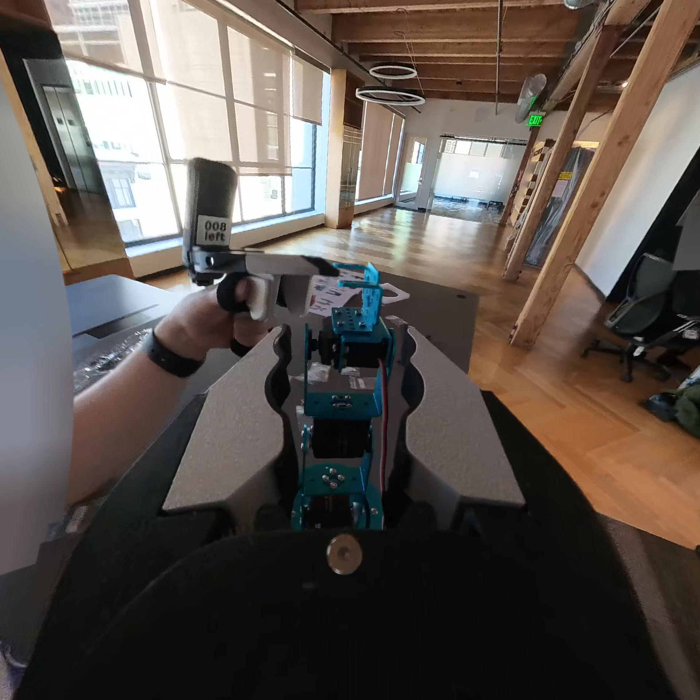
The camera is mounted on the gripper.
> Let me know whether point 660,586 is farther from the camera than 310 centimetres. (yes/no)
No.
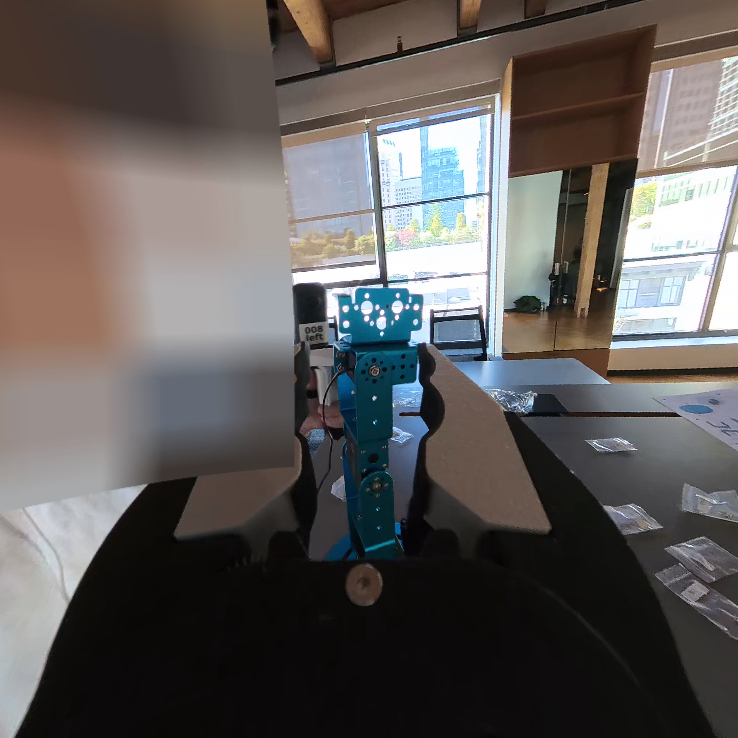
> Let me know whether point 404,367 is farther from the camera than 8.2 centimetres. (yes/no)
Yes.
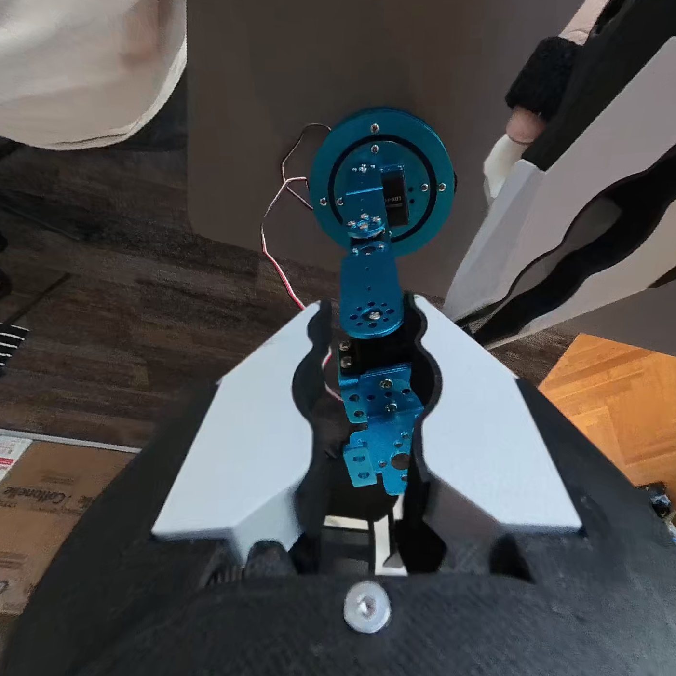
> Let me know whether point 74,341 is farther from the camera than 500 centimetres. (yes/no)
No.
